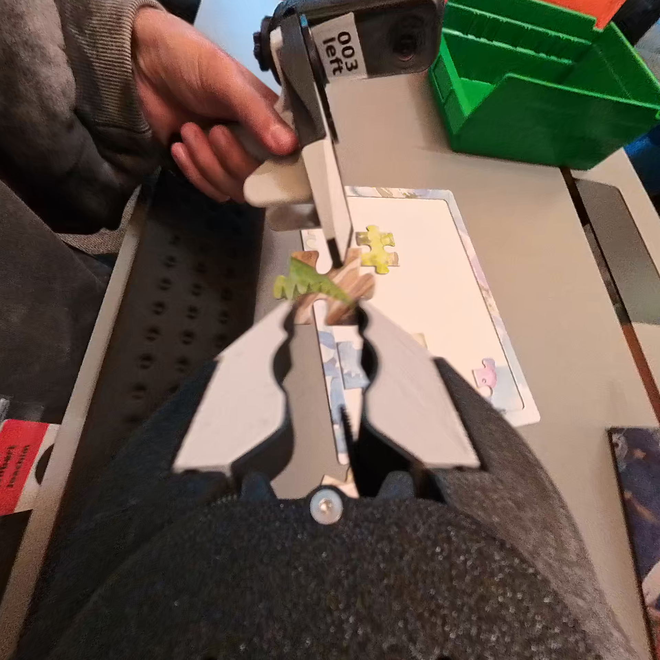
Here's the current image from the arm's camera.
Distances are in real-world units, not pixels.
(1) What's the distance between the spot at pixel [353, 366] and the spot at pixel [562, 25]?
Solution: About 640 mm.
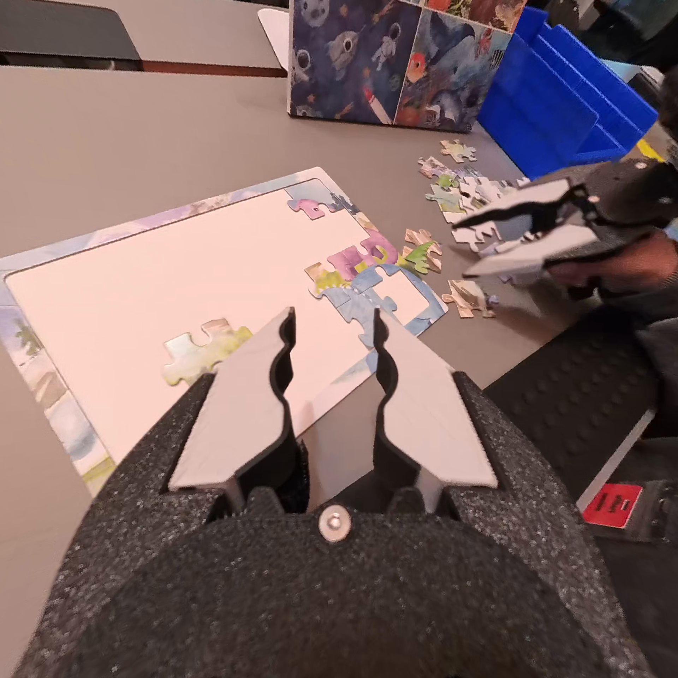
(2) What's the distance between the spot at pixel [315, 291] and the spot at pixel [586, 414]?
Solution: About 265 mm.
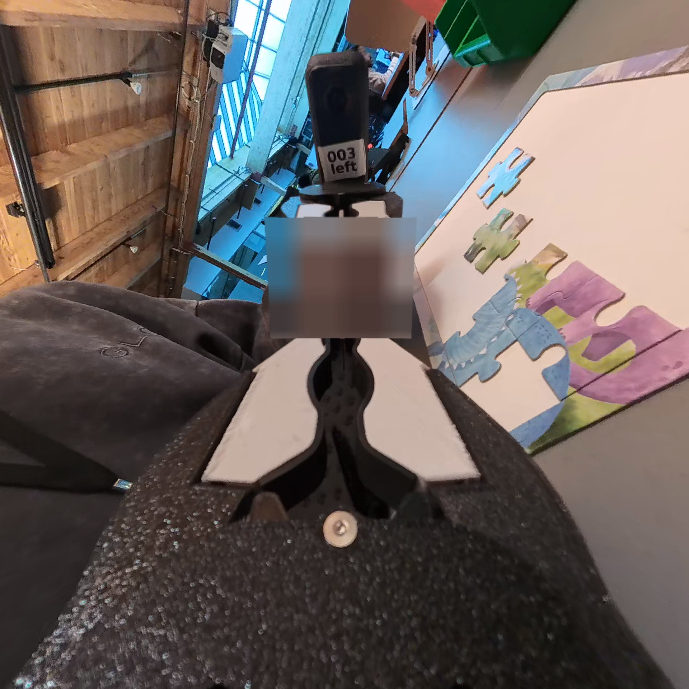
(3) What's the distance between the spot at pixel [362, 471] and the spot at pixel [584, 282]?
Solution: About 152 mm.
